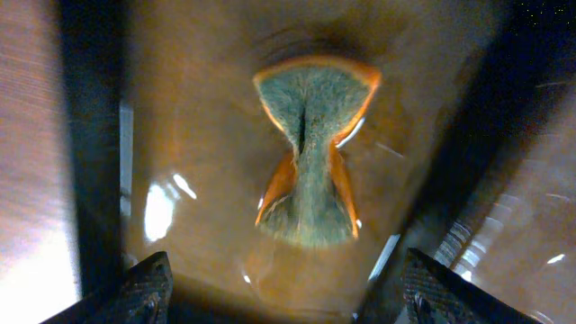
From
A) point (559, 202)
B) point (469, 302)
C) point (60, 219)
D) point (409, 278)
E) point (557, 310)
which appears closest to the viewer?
point (469, 302)

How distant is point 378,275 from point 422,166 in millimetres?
79

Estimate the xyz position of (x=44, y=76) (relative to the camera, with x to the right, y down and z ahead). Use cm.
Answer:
(-14.8, -5.3, 17.5)

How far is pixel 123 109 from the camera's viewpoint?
0.172 metres

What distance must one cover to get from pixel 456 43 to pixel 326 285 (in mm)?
161

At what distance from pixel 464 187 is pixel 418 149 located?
0.033 m

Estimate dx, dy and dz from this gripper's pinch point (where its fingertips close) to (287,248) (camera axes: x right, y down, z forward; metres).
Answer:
(0.000, 0.023, 0.097)

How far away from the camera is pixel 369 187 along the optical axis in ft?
0.542

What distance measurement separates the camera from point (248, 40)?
0.145 metres

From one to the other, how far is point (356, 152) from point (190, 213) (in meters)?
0.115

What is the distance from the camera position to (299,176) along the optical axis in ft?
0.459

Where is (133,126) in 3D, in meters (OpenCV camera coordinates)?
(-0.094, -0.022, 0.176)

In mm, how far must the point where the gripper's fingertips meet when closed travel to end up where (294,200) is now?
52

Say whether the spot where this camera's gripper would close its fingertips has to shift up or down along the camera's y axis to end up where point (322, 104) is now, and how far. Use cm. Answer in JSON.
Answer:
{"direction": "up", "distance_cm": 5.9}

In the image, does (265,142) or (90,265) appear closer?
(265,142)

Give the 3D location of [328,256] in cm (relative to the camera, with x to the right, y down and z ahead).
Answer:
(2.6, 6.0, 18.8)

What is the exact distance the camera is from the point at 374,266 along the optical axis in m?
0.185

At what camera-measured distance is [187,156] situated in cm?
17.7

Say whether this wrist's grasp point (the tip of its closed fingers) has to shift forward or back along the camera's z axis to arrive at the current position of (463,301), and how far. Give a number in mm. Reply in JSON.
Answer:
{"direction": "back", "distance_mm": 32}

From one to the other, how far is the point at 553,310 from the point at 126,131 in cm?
28.1

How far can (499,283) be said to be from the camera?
0.175m

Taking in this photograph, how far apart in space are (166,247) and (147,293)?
0.467ft

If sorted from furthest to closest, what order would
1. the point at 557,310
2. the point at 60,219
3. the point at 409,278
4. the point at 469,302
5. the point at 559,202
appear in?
the point at 60,219 > the point at 557,310 > the point at 559,202 > the point at 409,278 > the point at 469,302

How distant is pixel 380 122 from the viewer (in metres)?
0.150

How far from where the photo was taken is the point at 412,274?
0.088 metres

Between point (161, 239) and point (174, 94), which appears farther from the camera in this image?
point (161, 239)

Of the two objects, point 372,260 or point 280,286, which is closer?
point 372,260
